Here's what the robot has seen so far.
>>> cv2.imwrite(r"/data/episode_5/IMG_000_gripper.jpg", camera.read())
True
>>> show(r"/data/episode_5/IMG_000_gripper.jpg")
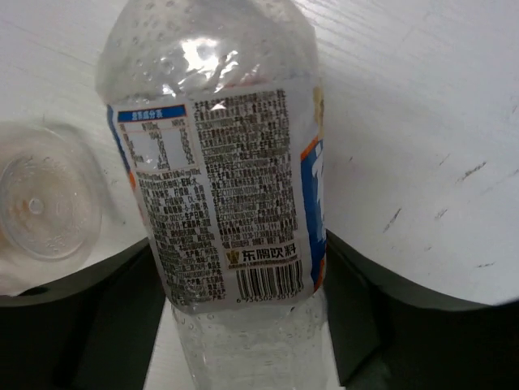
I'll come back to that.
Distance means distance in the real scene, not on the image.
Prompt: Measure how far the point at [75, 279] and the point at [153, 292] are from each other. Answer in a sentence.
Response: The distance is about 3.3 cm.

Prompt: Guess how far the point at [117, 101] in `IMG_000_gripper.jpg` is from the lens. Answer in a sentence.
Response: It's roughly 8.2 cm from the lens.

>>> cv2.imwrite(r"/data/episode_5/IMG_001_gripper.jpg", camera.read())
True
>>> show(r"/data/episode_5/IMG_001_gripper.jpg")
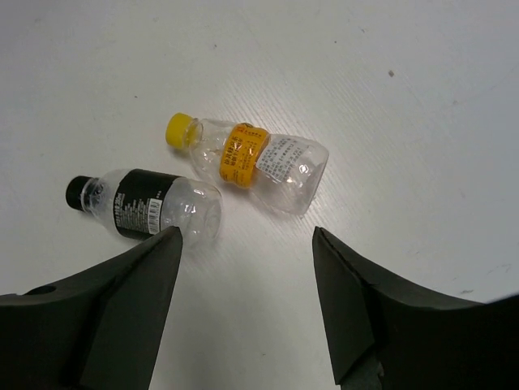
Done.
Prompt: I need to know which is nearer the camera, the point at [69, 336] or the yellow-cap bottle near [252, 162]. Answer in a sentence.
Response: The point at [69, 336] is the nearer one.

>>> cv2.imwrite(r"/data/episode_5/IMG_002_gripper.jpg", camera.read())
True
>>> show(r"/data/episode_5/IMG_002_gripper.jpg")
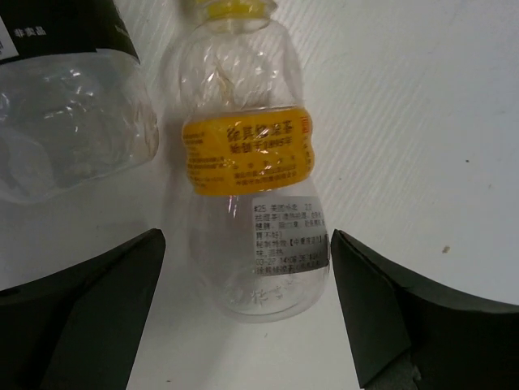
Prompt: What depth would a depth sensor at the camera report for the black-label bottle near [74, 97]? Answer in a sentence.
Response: The camera is 8.6 cm from the black-label bottle near [74, 97].

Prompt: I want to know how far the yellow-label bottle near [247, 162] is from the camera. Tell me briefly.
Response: Estimated at 11.7 cm.

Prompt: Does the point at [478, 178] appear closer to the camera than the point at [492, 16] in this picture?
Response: no

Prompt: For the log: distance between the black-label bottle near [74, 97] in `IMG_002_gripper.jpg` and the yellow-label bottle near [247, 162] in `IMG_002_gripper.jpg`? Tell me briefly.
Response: About 5.7 cm apart.

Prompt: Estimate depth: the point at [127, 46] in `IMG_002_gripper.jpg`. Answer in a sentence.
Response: I'd estimate 10.1 cm.

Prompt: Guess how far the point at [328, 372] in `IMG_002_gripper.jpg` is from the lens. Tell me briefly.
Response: Around 24.5 cm.

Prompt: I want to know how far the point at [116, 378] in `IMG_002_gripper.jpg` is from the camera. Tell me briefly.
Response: About 10.1 cm from the camera.

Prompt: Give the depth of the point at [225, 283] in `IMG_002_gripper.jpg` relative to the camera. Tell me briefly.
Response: 13.5 cm or so.

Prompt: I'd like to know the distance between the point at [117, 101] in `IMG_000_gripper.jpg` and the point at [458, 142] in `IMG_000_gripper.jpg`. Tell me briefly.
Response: About 14.6 cm apart.

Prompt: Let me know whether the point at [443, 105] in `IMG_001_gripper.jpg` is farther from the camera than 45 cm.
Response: no

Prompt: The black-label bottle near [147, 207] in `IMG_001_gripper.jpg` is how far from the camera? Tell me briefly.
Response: 24.5 cm.

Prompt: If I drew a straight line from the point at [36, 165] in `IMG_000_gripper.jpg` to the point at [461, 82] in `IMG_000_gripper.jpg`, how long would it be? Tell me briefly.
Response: Approximately 20.1 cm.

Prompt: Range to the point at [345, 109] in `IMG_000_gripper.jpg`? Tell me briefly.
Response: Roughly 14.2 cm from the viewpoint.

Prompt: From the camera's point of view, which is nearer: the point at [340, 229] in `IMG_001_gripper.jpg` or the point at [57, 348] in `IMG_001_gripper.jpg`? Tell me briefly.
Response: Looks like the point at [57, 348] in `IMG_001_gripper.jpg`.

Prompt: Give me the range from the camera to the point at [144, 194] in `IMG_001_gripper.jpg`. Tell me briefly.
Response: Close to 24.8 cm.

